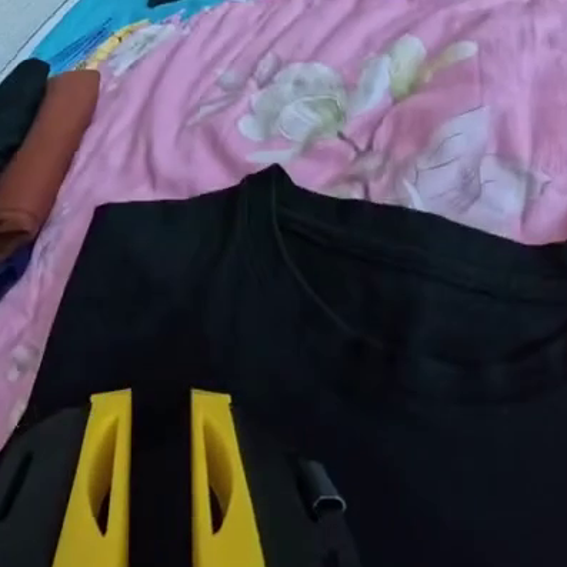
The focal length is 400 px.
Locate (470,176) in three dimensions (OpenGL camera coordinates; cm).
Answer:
(9.9, 5.9, -20.6)

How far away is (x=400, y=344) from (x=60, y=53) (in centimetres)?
98.1

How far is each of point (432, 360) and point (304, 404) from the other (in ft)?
0.194

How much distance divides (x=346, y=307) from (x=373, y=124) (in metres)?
0.129

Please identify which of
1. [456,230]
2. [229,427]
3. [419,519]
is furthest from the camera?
[456,230]

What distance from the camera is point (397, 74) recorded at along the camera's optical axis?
0.867 ft

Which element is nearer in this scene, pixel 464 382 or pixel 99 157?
pixel 464 382

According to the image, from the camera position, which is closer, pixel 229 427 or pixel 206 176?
pixel 229 427

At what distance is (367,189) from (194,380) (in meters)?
0.140

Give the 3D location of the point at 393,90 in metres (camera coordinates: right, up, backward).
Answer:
(0.077, 0.128, -0.260)

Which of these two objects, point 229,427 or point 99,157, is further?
point 99,157

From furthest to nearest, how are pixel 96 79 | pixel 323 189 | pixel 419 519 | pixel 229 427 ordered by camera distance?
pixel 96 79 → pixel 323 189 → pixel 419 519 → pixel 229 427

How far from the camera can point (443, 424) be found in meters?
0.155

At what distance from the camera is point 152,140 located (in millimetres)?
343

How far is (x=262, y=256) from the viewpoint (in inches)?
8.81

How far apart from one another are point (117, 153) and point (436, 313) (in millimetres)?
319

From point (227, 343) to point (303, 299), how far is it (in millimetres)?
45

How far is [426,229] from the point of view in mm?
191

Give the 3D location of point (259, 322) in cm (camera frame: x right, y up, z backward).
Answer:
(-1.2, -1.9, -20.5)

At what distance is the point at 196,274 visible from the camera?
0.232 m

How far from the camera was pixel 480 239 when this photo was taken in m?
0.184

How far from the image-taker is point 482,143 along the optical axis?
21.2 cm

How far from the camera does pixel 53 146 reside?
38.8 cm
